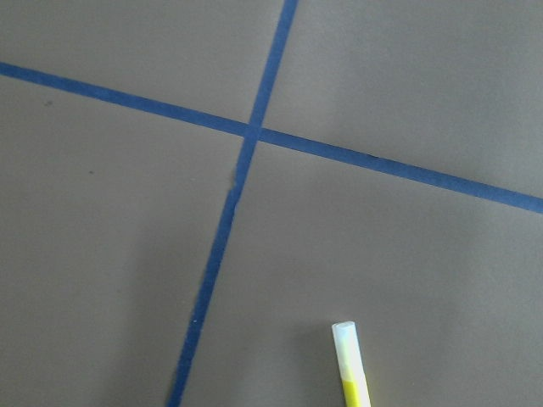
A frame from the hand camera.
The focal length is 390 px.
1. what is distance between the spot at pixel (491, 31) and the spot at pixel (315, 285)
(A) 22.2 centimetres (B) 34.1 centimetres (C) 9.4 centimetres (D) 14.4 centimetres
A
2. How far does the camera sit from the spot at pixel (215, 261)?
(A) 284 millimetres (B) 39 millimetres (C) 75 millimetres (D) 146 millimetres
A
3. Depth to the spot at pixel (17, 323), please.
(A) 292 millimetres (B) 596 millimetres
A
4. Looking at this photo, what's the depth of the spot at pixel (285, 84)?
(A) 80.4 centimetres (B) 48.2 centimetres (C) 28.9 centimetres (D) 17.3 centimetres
C
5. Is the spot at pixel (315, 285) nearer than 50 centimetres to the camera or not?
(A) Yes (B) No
A
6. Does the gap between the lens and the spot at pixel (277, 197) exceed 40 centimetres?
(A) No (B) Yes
A
